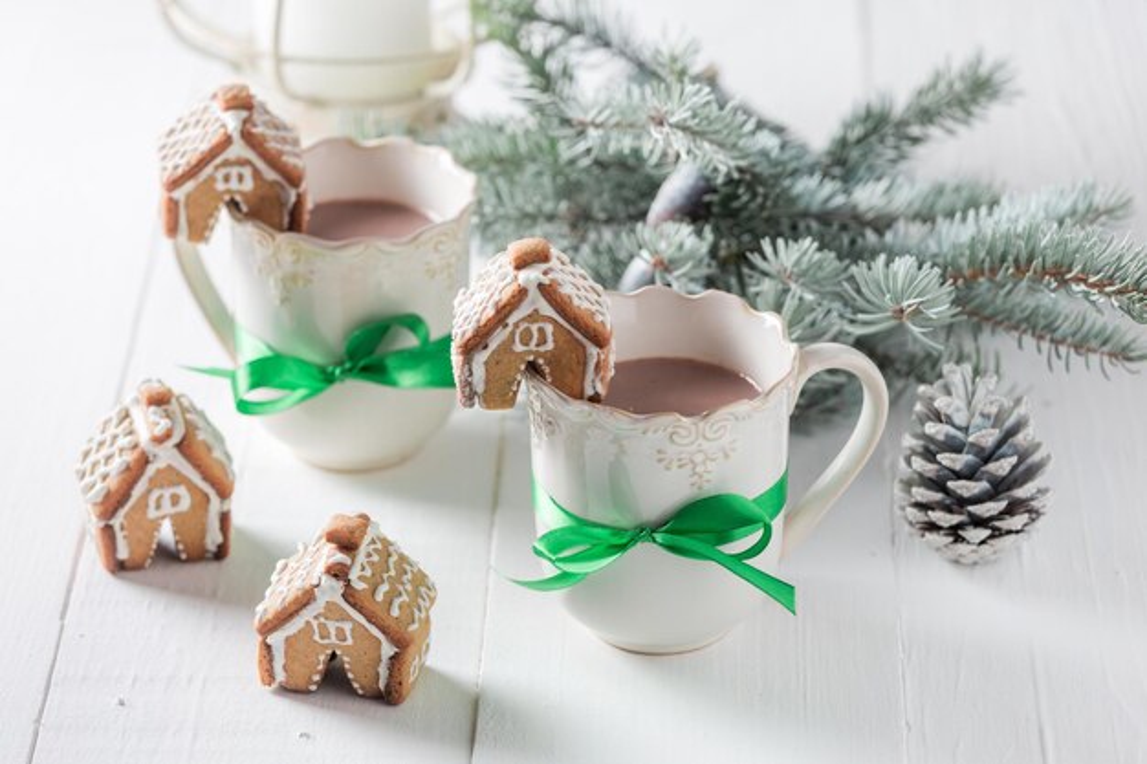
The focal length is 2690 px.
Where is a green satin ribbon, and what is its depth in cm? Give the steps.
Location: (671, 535)
Edges: (535, 543), (770, 535)
Span in the image = √((770 - 535)² + (543 - 535)²) = 235 px
Physical span ≈ 7.2 cm
Distance from the camera = focal length · physical span / span in the image = 2690 · 7.2 / 235 = 82.4 cm
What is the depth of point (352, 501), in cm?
94.6
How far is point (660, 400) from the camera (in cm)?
85.2
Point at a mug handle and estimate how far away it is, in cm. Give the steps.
Location: (851, 447)
Edges: (786, 556), (858, 350)
Span in the image = √((858 - 786)² + (556 - 350)²) = 218 px
Physical span ≈ 7.0 cm
Distance from the camera = focal length · physical span / span in the image = 2690 · 7.0 / 218 = 86.4 cm
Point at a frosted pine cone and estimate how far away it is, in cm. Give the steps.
Location: (970, 468)
Edges: (962, 367), (977, 561)
Span in the image = √((977 - 962)² + (561 - 367)²) = 195 px
Physical span ≈ 6.5 cm
Distance from the camera = focal length · physical span / span in the image = 2690 · 6.5 / 195 = 89.7 cm
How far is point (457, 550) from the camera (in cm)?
92.4
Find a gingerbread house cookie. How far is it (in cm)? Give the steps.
Location: (347, 612)
Edges: (259, 654), (426, 576)
Span in the image = √((426 - 259)² + (654 - 576)²) = 184 px
Physical span ≈ 5.7 cm
Distance from the camera = focal length · physical span / span in the image = 2690 · 5.7 / 184 = 83.3 cm
